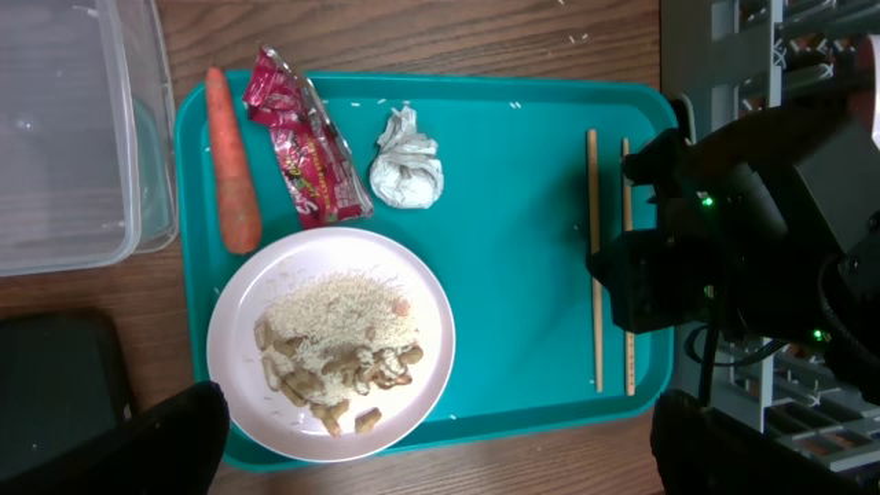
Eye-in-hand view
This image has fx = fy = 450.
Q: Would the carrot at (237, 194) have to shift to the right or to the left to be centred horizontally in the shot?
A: Right
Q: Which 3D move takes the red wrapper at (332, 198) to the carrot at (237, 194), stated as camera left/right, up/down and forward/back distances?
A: Left by 0.06 m, up by 0.00 m, back by 0.03 m
